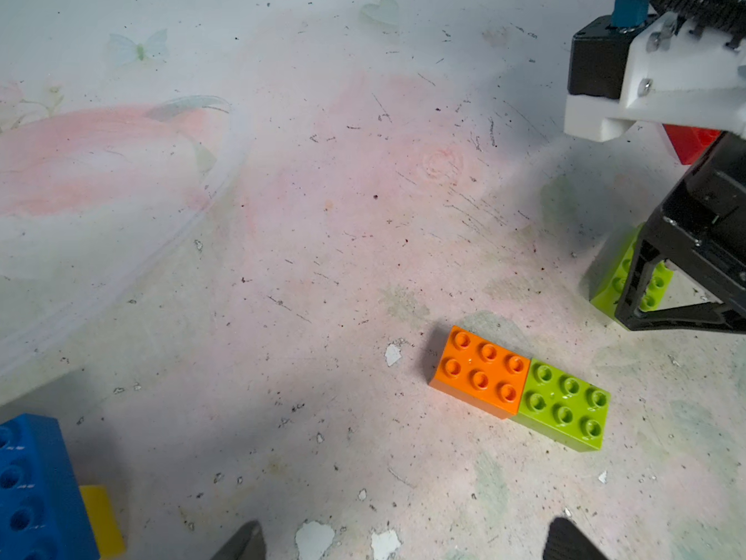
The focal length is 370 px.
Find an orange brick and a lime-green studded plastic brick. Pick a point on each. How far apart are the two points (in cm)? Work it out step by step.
Orange brick: pixel (482, 373), depth ≈ 20.0 cm
Lime-green studded plastic brick: pixel (564, 406), depth ≈ 19.9 cm
Offset in the image plane ≈ 4.6 cm
Depth offset = 20.0 - 19.9 = 0.1 cm
Total distance = sqrt(offset in the image plane^2 + depth offset^2) = sqrt(4.6^2 + 0.1^2) = 4.6 cm
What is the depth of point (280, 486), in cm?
19.2
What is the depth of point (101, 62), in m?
0.271
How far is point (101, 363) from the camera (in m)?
0.202
